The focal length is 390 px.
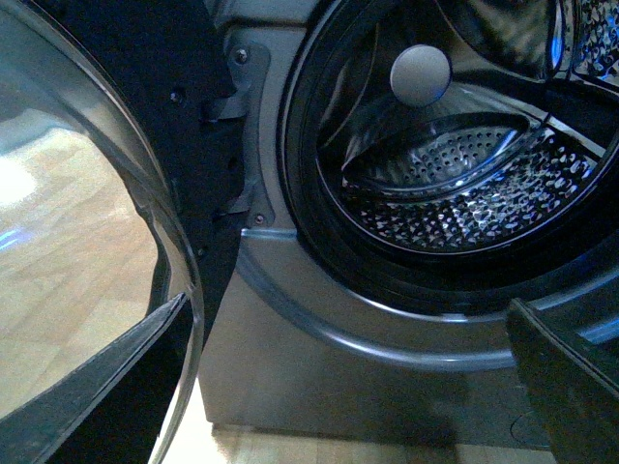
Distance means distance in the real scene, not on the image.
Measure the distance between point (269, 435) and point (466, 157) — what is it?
2.101 ft

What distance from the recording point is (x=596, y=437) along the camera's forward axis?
0.072 meters

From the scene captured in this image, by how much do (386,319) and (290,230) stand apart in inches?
6.33

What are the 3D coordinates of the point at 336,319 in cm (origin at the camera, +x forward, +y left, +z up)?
(45.7, -3.2, -9.7)

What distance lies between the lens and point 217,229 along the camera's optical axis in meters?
0.324

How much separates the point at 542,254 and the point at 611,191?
9.4 centimetres

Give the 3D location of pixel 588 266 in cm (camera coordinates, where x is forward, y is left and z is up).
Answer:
(40.9, -29.9, -3.1)

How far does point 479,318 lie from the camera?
0.446 metres

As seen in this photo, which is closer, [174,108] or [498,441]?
[174,108]

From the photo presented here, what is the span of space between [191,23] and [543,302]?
439 mm

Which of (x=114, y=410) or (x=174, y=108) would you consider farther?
(x=174, y=108)

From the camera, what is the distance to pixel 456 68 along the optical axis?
2.307ft

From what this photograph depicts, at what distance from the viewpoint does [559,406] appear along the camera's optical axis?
0.081m

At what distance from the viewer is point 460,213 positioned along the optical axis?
0.680 metres

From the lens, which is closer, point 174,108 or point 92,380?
point 92,380

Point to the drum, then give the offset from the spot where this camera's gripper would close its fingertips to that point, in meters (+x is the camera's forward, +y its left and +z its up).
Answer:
(463, 183), offset (0.666, -0.298, 0.127)

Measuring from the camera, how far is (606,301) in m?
0.419

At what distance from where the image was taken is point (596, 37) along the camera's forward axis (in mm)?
588
